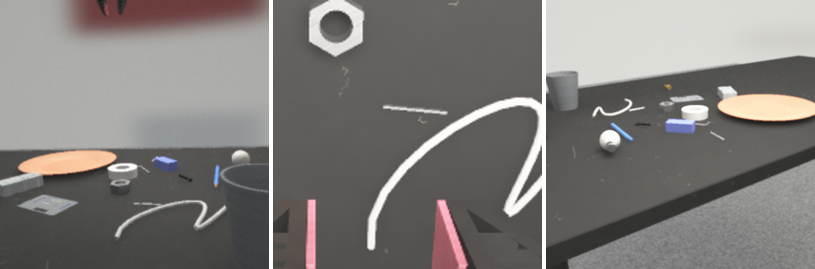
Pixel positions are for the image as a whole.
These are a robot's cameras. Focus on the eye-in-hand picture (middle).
The nut at (328,40) appears at a camera distance of 395 millimetres.
The depth of pixel (377,219) is 462 millimetres.
As the crow flies, pixel (354,93) to the nut at (328,40) is 45 millimetres.
Judging by eye, pixel (280,126) is 427 millimetres from the camera.
Relative to the camera, pixel (481,5) sits at a depth of 412 millimetres.
